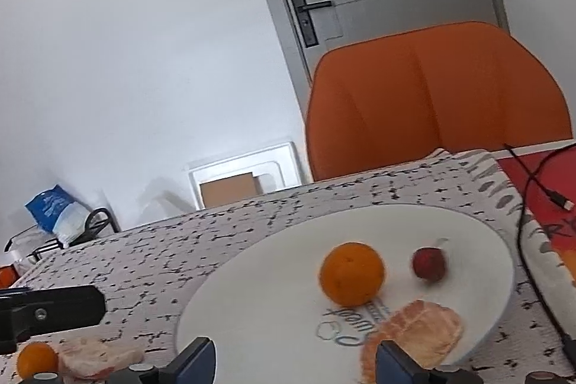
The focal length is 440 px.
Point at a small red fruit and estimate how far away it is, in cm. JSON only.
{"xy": [428, 264], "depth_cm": 26.9}
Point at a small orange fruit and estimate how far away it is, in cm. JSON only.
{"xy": [38, 358], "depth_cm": 30.2}
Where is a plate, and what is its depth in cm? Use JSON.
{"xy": [482, 230], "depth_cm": 26.3}
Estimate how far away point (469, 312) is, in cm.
23.2
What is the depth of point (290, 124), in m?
1.72
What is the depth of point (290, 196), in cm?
53.5
